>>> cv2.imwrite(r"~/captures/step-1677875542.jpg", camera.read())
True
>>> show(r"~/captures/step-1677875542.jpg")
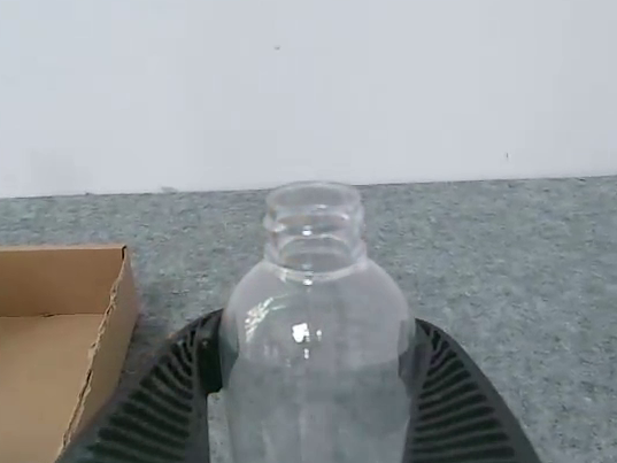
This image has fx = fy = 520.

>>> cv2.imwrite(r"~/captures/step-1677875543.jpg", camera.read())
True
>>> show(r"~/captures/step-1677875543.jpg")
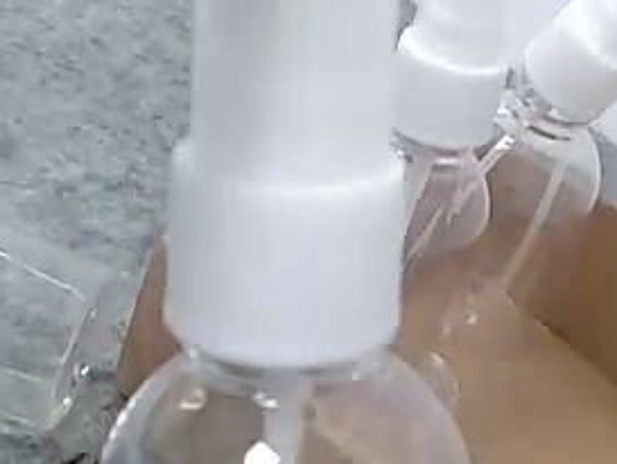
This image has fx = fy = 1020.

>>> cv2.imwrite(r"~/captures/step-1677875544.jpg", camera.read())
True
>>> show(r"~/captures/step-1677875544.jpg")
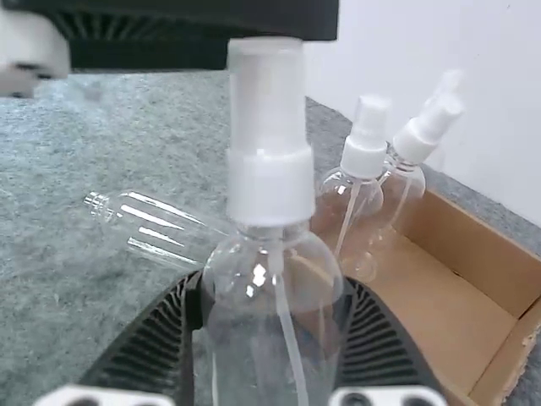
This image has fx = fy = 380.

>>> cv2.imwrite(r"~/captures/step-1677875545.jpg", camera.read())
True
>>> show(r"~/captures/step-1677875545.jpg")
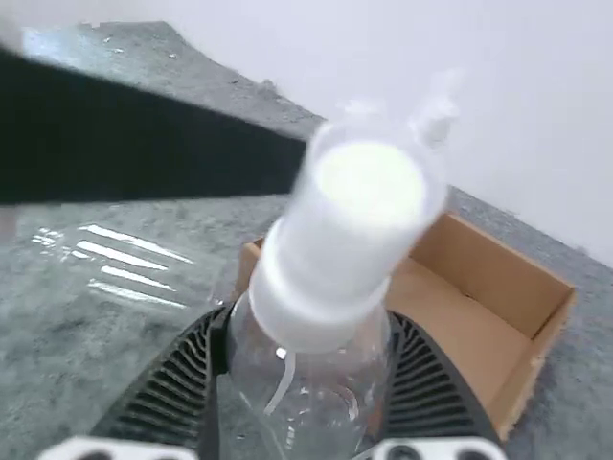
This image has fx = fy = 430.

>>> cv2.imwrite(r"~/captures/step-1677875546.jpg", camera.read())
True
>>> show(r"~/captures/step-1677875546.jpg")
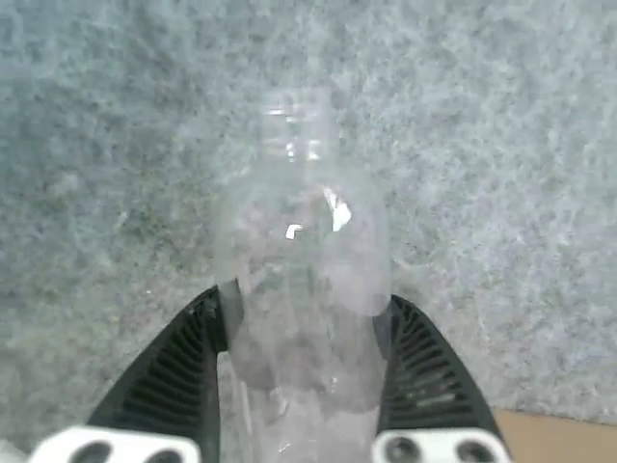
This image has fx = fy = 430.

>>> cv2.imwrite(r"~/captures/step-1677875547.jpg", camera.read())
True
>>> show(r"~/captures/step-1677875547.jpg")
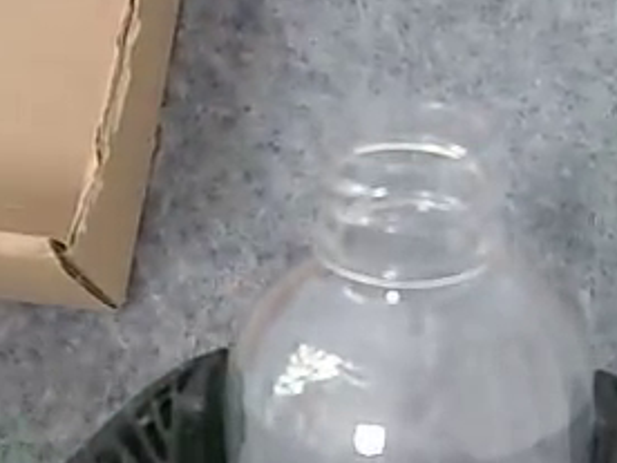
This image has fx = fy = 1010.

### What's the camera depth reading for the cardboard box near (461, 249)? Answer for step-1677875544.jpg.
13.1 inches.

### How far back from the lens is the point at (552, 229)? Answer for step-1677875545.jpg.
18.1 inches.

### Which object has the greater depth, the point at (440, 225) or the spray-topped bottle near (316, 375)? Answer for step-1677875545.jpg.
The point at (440, 225).

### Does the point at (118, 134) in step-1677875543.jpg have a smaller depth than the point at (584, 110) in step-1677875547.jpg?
Nope.

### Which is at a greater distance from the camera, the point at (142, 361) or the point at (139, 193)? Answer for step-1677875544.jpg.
The point at (139, 193).

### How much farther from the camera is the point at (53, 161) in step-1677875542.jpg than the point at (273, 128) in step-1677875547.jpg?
8.6 inches.

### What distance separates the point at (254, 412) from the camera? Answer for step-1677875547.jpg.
5.1 inches.

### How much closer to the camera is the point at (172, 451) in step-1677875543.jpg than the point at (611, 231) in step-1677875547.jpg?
5.6 inches.

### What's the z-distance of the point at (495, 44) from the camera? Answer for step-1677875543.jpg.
8.0 inches.

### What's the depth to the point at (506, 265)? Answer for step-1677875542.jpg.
16.6 inches.

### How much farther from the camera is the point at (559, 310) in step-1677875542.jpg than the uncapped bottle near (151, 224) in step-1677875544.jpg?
2.7 inches.

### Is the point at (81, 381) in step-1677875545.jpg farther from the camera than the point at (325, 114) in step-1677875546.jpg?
Yep.

